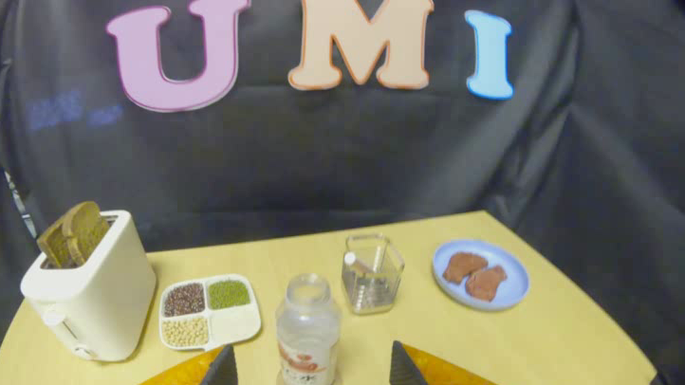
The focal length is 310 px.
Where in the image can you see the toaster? (88, 285)
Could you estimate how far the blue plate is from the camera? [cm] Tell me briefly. 52.9 cm.
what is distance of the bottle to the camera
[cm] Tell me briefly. The camera is 24.0 cm from the bottle.
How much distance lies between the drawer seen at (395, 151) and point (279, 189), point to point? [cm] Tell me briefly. No drawer in view, so I can't say.
